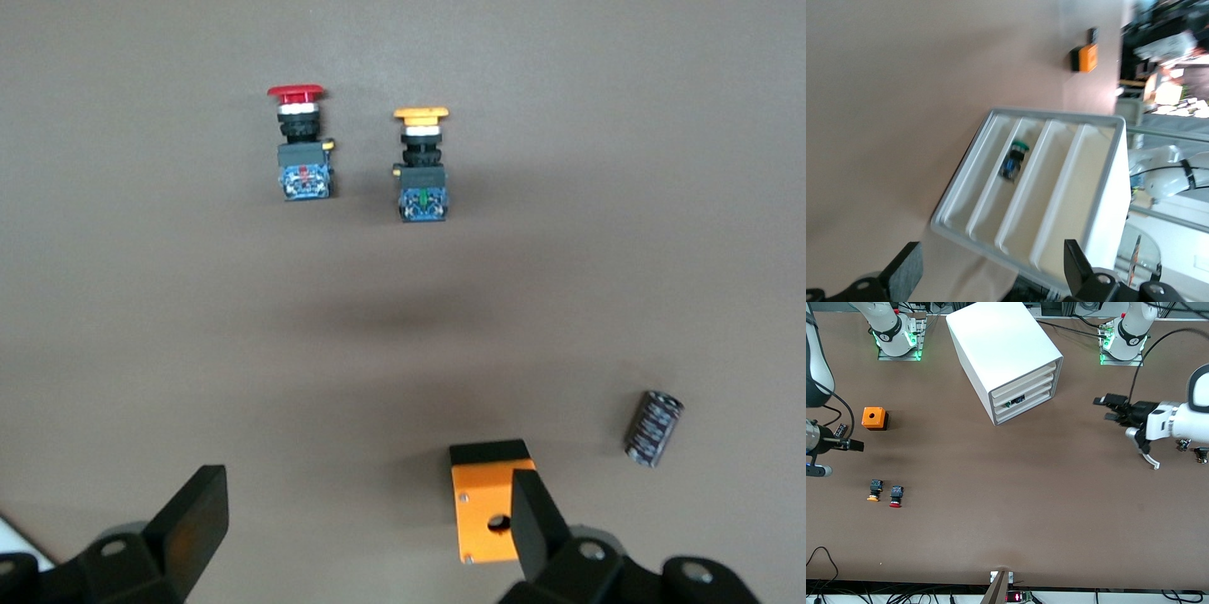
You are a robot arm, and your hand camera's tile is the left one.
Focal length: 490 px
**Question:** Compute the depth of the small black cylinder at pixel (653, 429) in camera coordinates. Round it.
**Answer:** Roughly 17 in

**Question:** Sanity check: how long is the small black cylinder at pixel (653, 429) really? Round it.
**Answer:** Roughly 3 in

